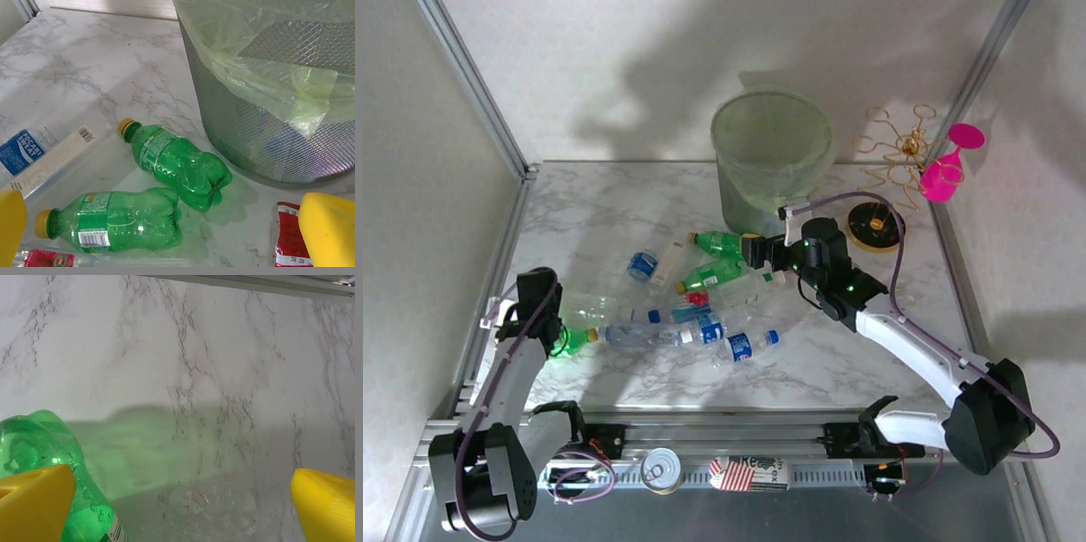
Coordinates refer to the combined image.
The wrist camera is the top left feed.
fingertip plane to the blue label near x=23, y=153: 22.2 cm
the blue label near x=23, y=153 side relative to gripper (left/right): left
